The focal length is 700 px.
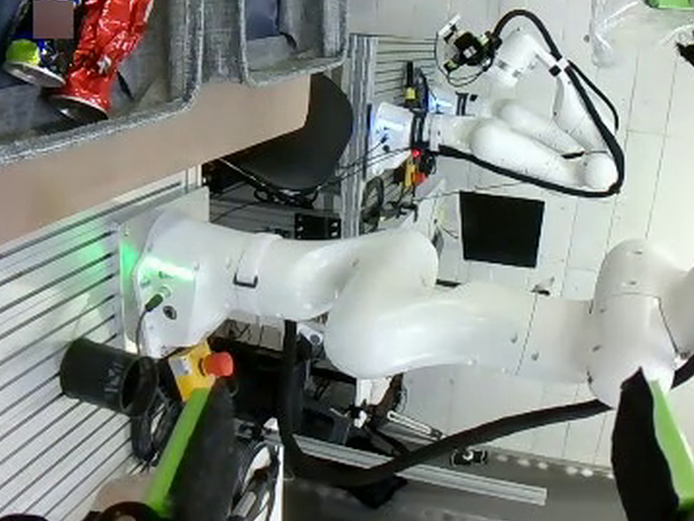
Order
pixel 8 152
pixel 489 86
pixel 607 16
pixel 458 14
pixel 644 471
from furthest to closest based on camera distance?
pixel 458 14 → pixel 489 86 → pixel 8 152 → pixel 607 16 → pixel 644 471

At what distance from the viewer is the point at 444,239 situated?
3.088 metres

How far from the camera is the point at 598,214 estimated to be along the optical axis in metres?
3.388

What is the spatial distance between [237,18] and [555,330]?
0.497m

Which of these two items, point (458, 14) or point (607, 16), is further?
point (458, 14)

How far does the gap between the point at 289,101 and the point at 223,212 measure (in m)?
1.306

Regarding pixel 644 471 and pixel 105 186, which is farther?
pixel 105 186

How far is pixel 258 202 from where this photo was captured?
7.219ft

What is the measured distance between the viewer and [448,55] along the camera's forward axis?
72.03 inches

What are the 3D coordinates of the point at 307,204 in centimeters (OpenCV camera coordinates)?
(-12.0, -16.8, 210.3)

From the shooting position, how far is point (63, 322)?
82.5cm

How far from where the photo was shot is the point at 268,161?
1.596 meters

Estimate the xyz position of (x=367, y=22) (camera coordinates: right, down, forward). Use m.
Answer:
(0.099, -1.229, 3.484)

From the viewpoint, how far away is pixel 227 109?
2.778 feet

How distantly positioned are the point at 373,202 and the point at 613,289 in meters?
1.411

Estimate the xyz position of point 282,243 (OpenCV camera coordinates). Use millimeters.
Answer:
(-88, -23, 951)

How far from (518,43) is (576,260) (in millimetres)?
1888

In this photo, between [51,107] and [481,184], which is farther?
[481,184]

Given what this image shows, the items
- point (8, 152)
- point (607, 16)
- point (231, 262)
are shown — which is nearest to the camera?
point (607, 16)

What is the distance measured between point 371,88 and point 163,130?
134.4cm

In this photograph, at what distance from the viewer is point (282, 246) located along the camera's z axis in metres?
0.945

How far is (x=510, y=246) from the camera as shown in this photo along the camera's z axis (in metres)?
2.950

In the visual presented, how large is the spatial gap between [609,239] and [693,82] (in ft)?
2.969
